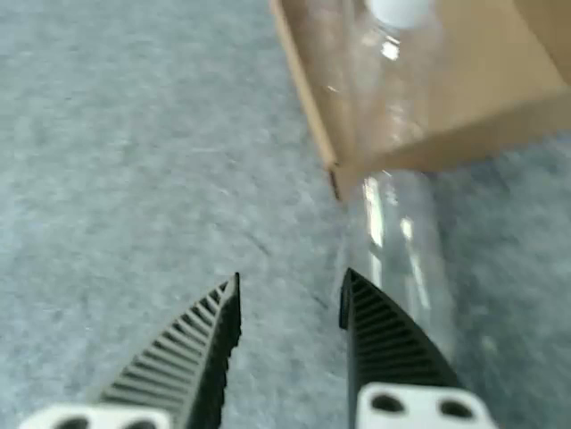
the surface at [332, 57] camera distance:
0.257 meters
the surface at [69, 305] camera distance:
0.253 meters
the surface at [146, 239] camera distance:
0.250 meters
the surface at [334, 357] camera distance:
0.208 meters
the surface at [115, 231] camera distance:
0.257 meters
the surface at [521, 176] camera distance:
0.207 meters
